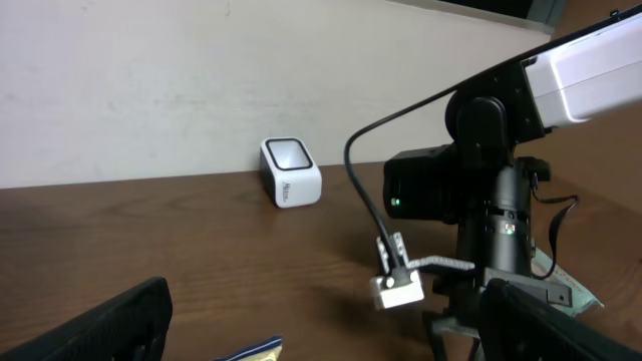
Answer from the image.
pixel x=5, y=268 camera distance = 37.3 cm.
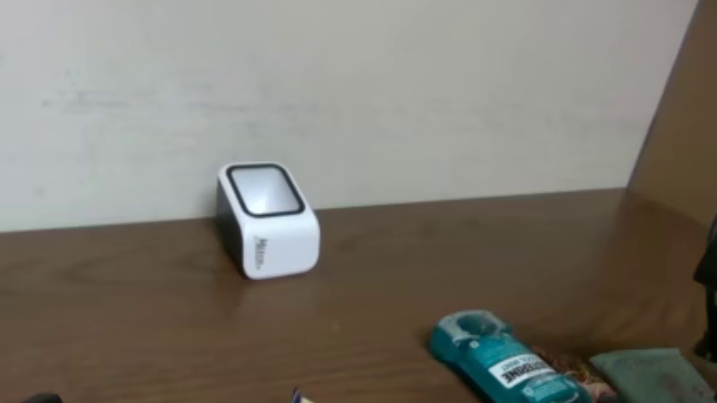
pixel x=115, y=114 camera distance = 57.5 cm.
